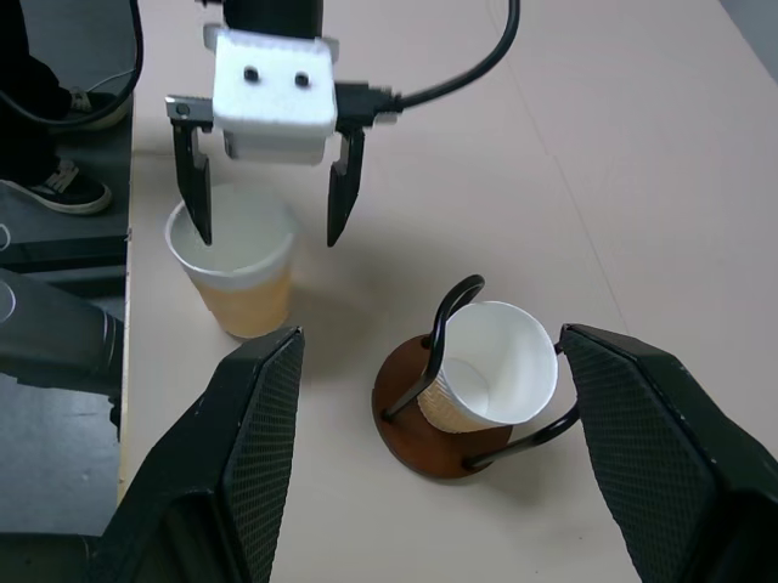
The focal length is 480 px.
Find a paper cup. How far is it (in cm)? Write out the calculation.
Position in the image: (238, 273)
Edges: (195, 286), (296, 222)
Size in pixels = √((296 - 195)² + (286 - 222)²) = 120 px
Actual size ≈ 6.5 cm
Distance from the camera = focal length × actual size / size in pixels = 480 × 6.5 / 120 = 26.0 cm
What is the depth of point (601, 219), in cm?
45.5
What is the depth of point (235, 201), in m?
0.275
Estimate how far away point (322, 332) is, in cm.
35.1
